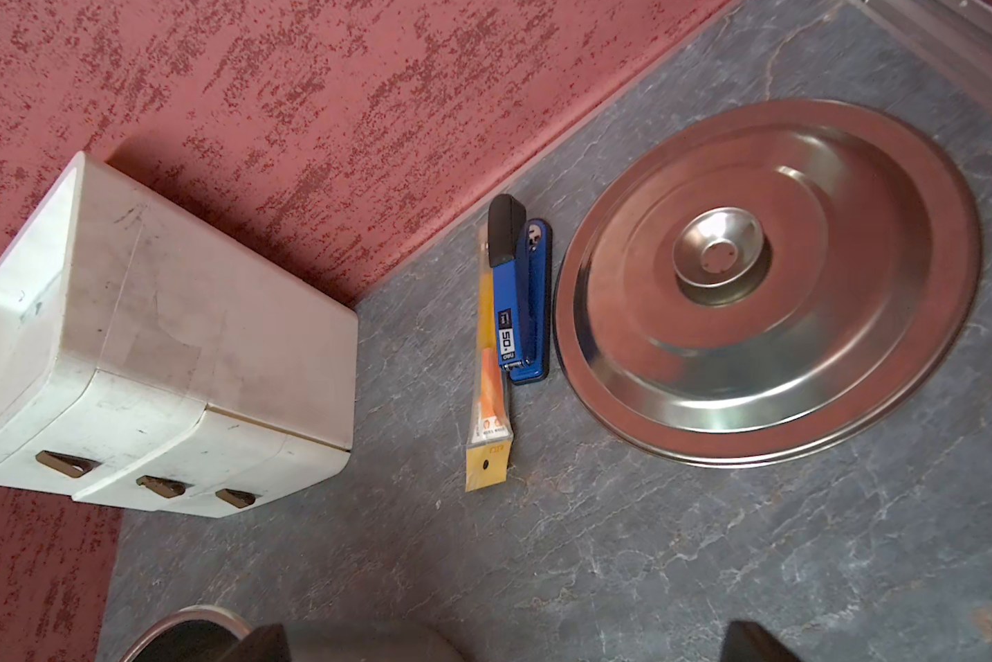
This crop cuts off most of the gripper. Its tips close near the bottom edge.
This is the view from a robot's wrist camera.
by how far is the round flat steel lid above or below the gripper axis in the wrist cam image
Use centimetres. Use a full sentence.
=> Measured in the wrist cam image, the round flat steel lid's vertical distance from the end effector's aim line is 1.0 centimetres up.
In which lateral direction, left or right, does the round flat steel lid sit relative to the gripper? Use a full sentence.
=> The lateral correction needed for the round flat steel lid is to the right.
Along the approach direction, how far is the round flat steel lid past the fingertips (centimetres)? Use a full sentence.
=> The gripper's remaining advance to be level with the round flat steel lid is 23.6 centimetres.
